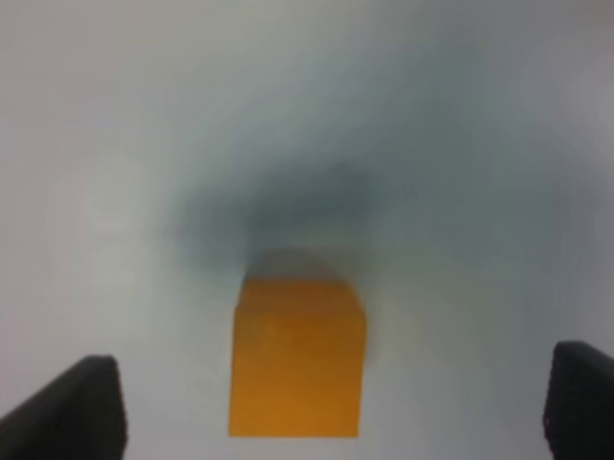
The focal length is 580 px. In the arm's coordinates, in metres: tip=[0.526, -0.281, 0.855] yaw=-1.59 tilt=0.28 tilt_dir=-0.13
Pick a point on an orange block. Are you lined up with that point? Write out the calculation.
Orange block: pixel (297, 354)
Going straight down, the gripper lands at: (306, 314)
Gap right in the image ~ -0.003 m
Gap up in the image ~ -0.011 m
Image right, in the arm's axes = (cos(yaw), sin(yaw)) = (cos(-1.59), sin(-1.59)) = (-0.019, -1.000)
Image up, in the arm's axes = (-sin(yaw), cos(yaw)) = (1.000, -0.019)
Move = gap right * image right + gap up * image up = -0.003 * (-0.019, -1.000) + (-0.011) * (1.000, -0.019) = (-0.011, 0.003) m
New position = tip + move = (0.526, -0.281) + (-0.011, 0.003) = (0.515, -0.278) m
Length of the move = sqrt((-0.011)**2 + 0.003**2) = 0.011 m
Lined up (within 0.02 m)? 0.011 < 0.02, so yes
